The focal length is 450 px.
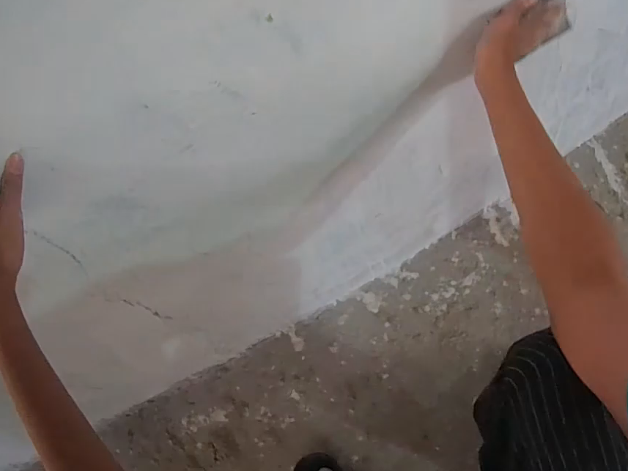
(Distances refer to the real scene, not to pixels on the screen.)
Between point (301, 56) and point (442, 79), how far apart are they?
0.19 meters

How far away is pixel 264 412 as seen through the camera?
0.81 metres

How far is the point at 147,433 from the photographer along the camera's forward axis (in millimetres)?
837

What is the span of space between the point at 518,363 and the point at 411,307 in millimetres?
507

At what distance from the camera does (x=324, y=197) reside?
569 millimetres

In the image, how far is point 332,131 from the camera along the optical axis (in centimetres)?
47.1

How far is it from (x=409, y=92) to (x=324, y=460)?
2.097 feet

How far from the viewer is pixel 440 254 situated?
33.61 inches

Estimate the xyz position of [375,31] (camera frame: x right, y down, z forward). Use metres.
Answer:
(0.051, -0.185, 0.378)

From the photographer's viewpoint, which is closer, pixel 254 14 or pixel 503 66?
pixel 254 14

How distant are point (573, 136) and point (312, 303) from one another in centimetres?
61.6

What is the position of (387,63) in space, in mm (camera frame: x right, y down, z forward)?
(69, -168, 417)

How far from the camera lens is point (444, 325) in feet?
2.62

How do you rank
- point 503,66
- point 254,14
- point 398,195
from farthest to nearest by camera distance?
1. point 398,195
2. point 503,66
3. point 254,14

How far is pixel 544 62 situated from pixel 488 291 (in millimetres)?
446

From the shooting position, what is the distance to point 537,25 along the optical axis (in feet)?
1.45

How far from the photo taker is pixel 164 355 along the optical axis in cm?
72.2

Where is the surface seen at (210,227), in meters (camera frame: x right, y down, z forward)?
(-0.118, -0.006, 0.506)

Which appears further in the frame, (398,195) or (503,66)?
(398,195)

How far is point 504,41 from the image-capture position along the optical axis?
15.39 inches

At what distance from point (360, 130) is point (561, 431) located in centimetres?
36.6

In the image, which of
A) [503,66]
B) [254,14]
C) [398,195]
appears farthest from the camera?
[398,195]
